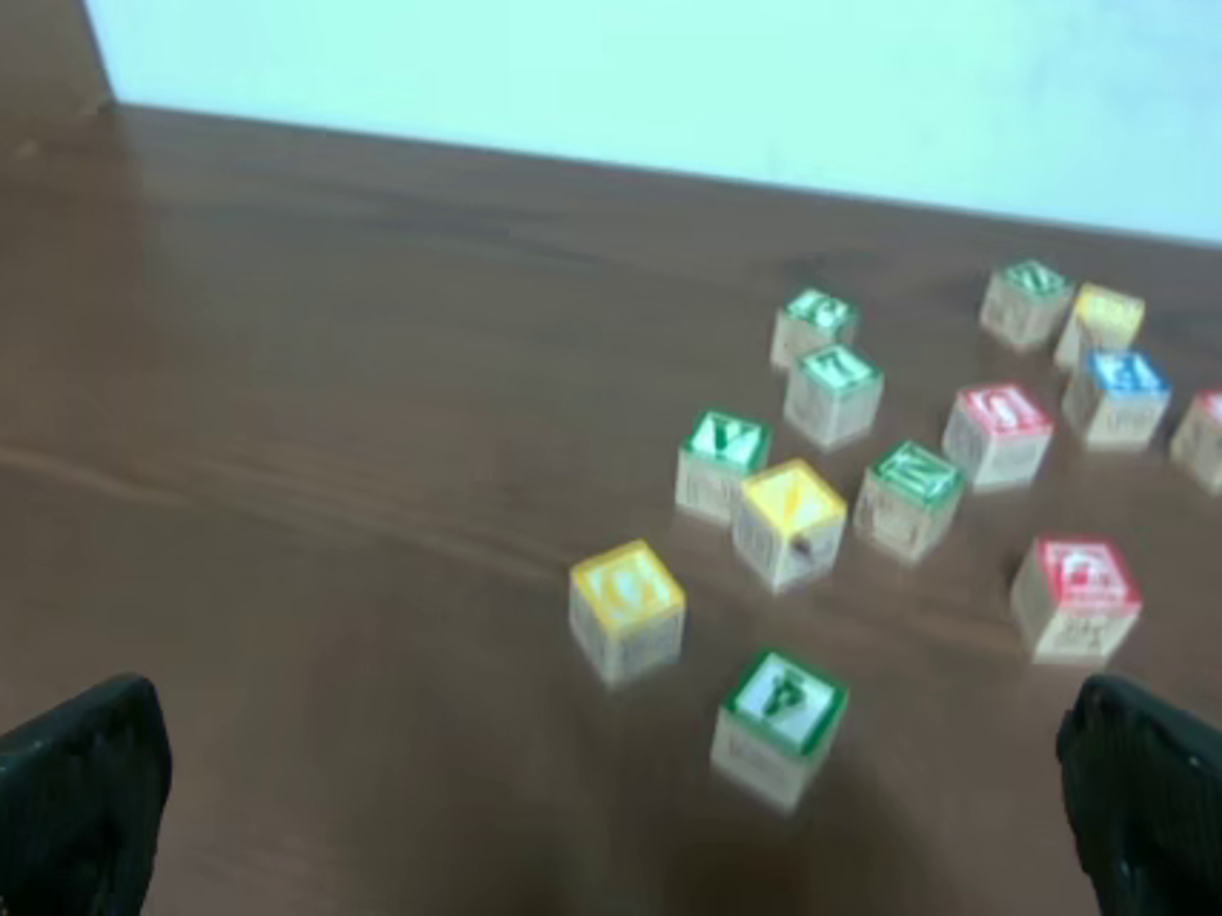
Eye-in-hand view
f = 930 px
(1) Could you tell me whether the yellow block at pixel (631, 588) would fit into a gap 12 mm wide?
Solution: no
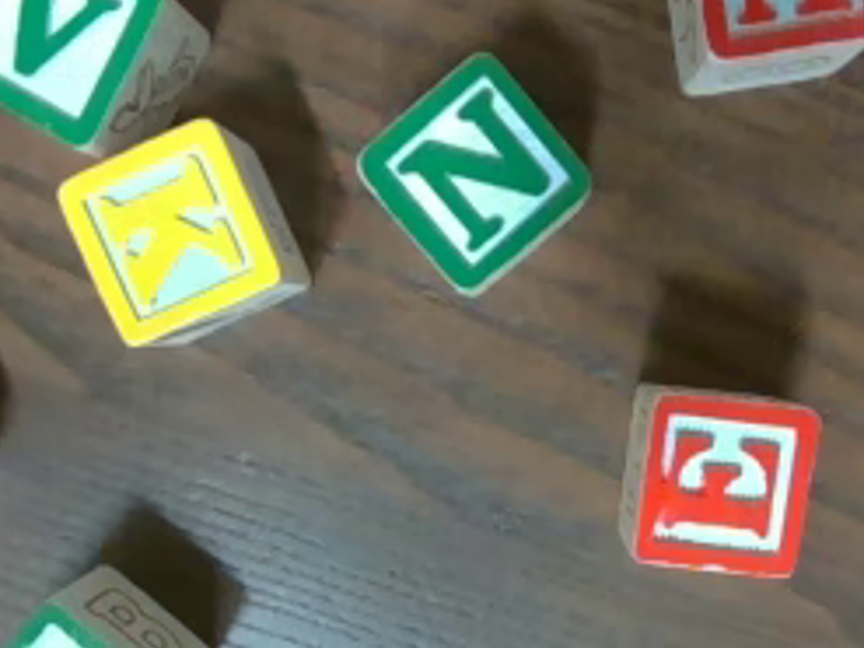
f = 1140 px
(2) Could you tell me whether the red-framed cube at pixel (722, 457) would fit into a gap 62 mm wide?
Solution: yes
